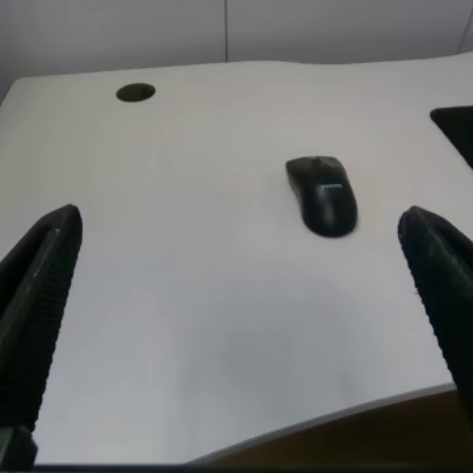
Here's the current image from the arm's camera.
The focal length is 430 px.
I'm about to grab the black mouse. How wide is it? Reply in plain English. Width-wise, the black mouse comes in at 50mm.
